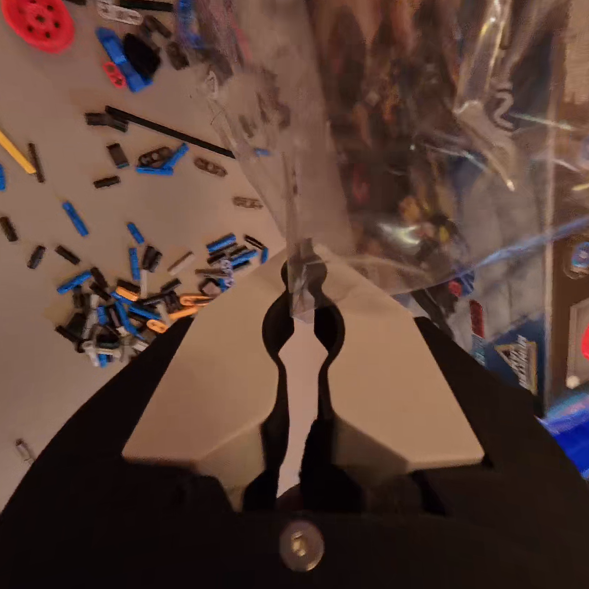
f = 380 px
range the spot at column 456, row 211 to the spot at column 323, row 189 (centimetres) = 7.1
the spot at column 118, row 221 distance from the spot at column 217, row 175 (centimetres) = 7.8
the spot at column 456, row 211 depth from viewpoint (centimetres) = 19.5
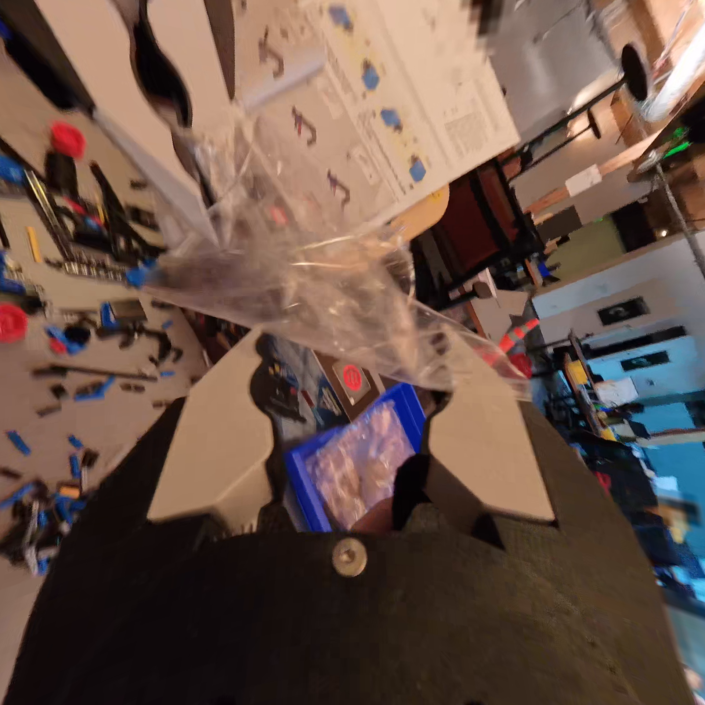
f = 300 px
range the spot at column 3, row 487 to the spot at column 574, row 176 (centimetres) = 695.8
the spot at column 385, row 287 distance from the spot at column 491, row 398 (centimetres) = 5.3
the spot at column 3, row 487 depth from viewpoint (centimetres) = 25.9
